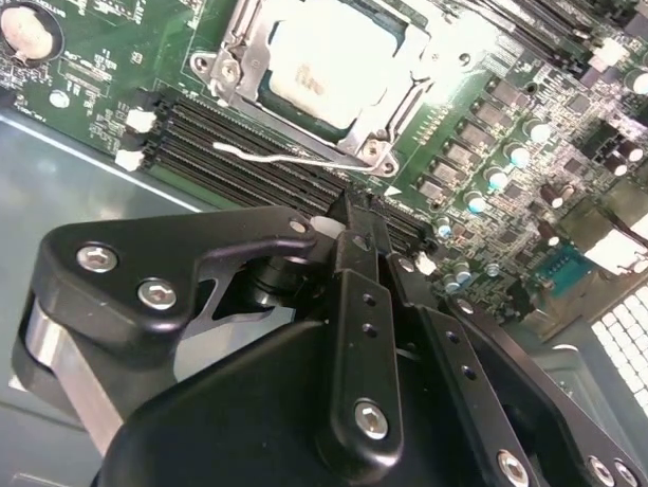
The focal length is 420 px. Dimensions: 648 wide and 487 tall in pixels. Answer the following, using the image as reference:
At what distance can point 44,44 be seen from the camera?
17.0 cm

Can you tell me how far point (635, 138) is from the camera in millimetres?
181

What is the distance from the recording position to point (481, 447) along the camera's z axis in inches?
2.59

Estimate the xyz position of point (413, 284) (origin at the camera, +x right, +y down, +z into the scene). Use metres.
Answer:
(0.025, 0.011, 0.116)

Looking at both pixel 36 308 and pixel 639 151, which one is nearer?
pixel 36 308

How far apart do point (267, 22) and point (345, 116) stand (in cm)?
4.7

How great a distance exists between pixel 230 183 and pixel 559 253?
0.17 m

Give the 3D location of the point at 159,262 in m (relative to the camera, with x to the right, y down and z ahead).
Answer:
(-0.030, 0.003, 0.076)

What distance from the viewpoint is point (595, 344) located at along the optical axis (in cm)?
19.1

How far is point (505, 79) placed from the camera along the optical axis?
0.17 meters

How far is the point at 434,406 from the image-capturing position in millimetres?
80

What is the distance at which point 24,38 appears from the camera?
169 millimetres

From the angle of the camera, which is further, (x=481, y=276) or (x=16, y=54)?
(x=481, y=276)

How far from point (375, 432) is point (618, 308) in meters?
0.18

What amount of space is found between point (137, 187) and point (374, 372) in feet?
0.55

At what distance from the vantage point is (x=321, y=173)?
0.650 ft

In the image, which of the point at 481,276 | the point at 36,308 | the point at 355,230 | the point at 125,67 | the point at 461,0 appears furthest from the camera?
the point at 481,276

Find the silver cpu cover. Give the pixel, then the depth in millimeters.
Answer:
(241, 37), 164 millimeters
